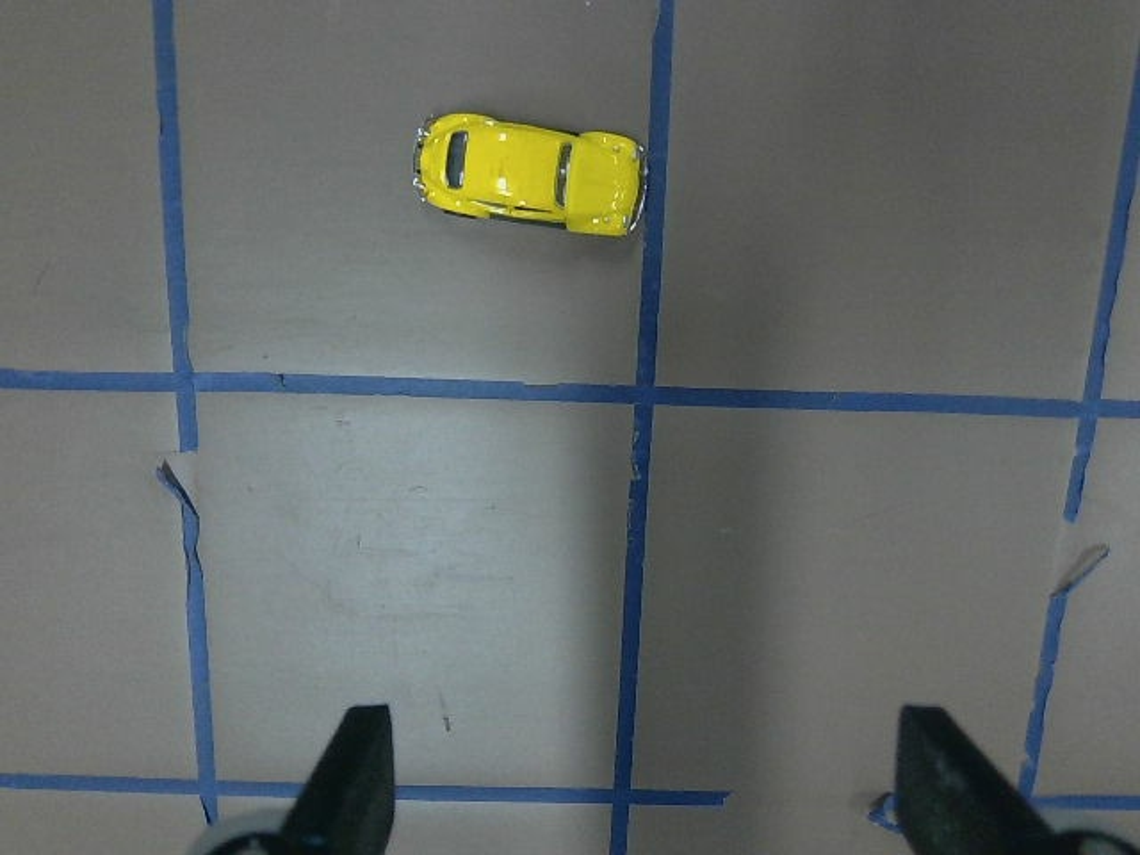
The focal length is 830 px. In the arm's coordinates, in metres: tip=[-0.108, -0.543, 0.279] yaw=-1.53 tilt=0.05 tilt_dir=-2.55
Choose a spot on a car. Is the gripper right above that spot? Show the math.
Car: at (528, 173)
Spot straight below the gripper: (587, 454)
Error right in the picture ≈ -0.026 m
Error up in the picture ≈ 0.141 m
Picture right, in the arm's axes = (cos(yaw), sin(yaw)) = (cos(-1.53), sin(-1.53)) = (0.041, -0.999)
Picture up, in the arm's axes = (-sin(yaw), cos(yaw)) = (0.999, 0.041)
Move = error right * picture right + error up * picture up = -0.026 * (0.041, -0.999) + 0.141 * (0.999, 0.041) = (0.140, 0.032) m
Goal = tip + move = (-0.108, -0.543) + (0.140, 0.032) = (0.032, -0.511) m
Distance to move = sqrt(0.140^2 + 0.032^2) = 0.144 m
Lined up (within 0.02 m)? 0.144 >= 0.02, so no
